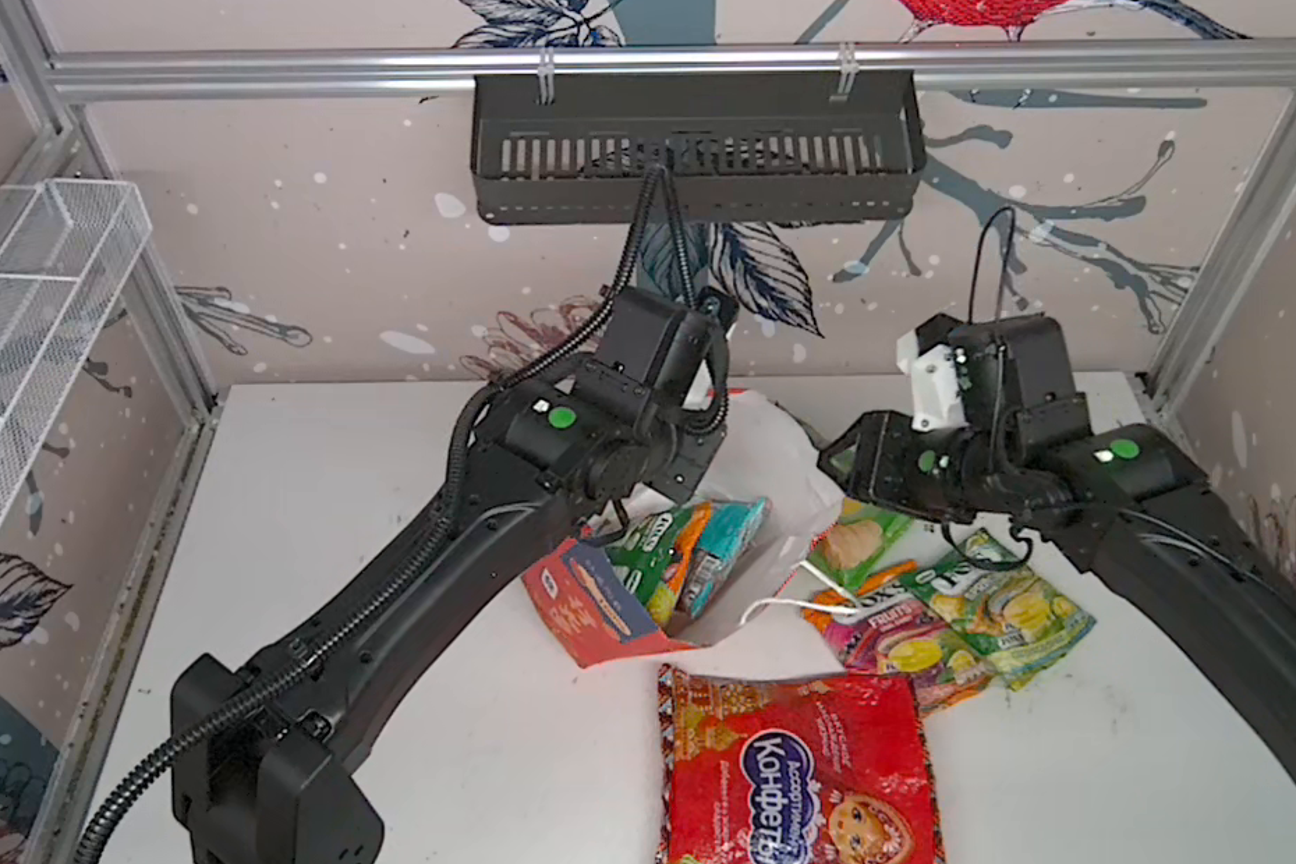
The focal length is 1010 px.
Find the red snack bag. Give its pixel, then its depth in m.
(807, 788), 0.853 m
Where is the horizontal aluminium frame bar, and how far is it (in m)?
(67, 70), 0.943 m
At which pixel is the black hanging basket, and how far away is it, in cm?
(534, 156), 95.4 cm
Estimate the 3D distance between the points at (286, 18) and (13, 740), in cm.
70.3
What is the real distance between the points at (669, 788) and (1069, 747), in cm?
38.6
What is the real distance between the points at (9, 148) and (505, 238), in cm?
47.9
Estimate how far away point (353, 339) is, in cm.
122.2
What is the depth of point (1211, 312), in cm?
116.8
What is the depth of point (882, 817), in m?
0.847
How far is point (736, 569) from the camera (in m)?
0.935
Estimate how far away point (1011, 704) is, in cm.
96.3
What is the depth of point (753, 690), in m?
0.934
